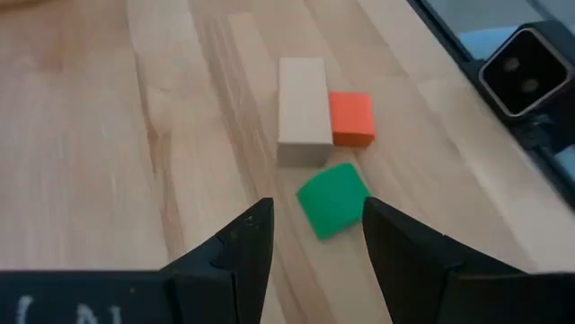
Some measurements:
Sanity check: how long is the plain tan wooden block at pixel (304,139) really?
A) 0.105 m
B) 0.065 m
B
For my lab report, what is the width of the green block at pixel (334,193)?
A) 0.048 m
B) 0.034 m
C) 0.024 m
D) 0.068 m
B
How wide does the hand have to open to take the plain tan wooden block at pixel (304,139)?
A) 0.013 m
B) 0.027 m
B
Between the green block at pixel (334,193) and the plain tan wooden block at pixel (304,139), how far is it?
A) 0.018 m
B) 0.031 m
B
